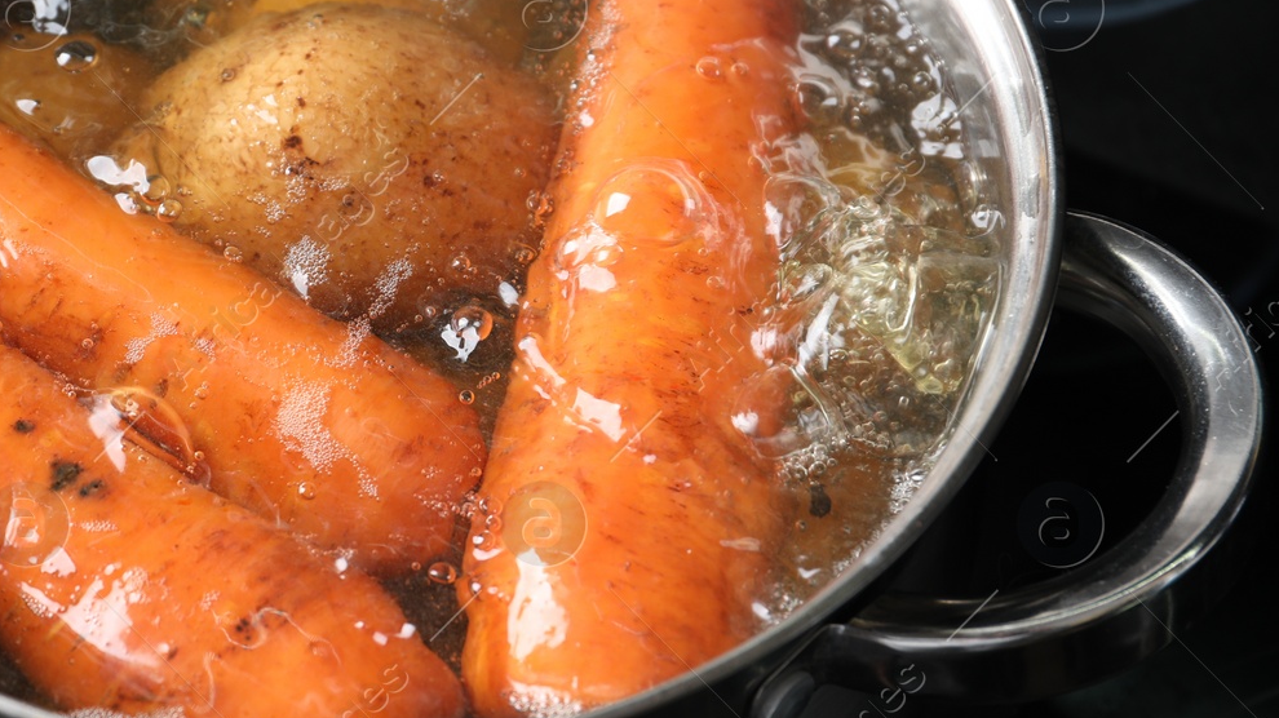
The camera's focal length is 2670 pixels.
Input: distance from camera to the potato near (353, 159)?
A) 79 cm B) 43 cm C) 146 cm
Output: B
Input: For this image, determine the depth of the carrot near (644, 338).
A) 85 cm B) 172 cm C) 42 cm
Output: C
Input: Estimate the camera's range to point (355, 614).
A) 39 cm B) 12 cm C) 22 cm
Output: A
Input: Can you tell me whether point (693, 246) or point (1058, 623) is closer to the camera?
A) point (693, 246) B) point (1058, 623)
Output: B
